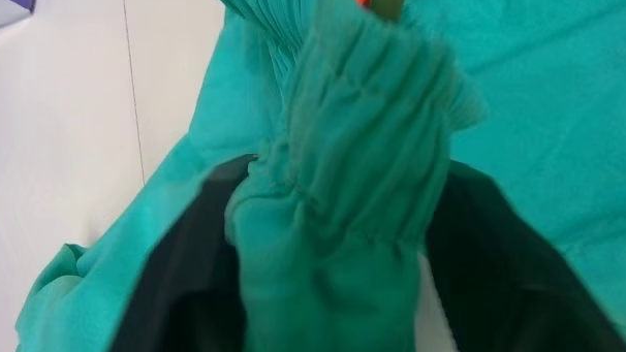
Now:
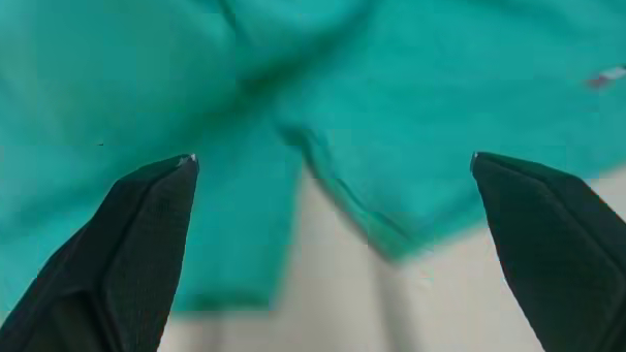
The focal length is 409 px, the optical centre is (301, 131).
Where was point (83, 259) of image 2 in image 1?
on the gripper
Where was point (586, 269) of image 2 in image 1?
on the gripper
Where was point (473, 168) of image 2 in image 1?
on the gripper
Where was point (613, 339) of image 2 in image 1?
on the gripper
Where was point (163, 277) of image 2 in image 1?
on the gripper
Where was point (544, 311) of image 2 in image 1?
on the gripper
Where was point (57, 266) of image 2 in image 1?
on the gripper
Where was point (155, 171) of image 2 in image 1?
on the gripper
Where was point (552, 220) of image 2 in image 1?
on the gripper
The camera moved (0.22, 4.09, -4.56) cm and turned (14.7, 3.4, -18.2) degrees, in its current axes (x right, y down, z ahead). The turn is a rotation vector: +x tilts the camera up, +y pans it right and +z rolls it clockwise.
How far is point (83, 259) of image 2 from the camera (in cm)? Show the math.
Match in image 1: it moves with the camera, so can't triangulate
Depth ~ 6.1 cm
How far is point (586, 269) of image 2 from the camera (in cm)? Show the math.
Match in image 1: it moves with the camera, so can't triangulate
Depth ~ 6.3 cm
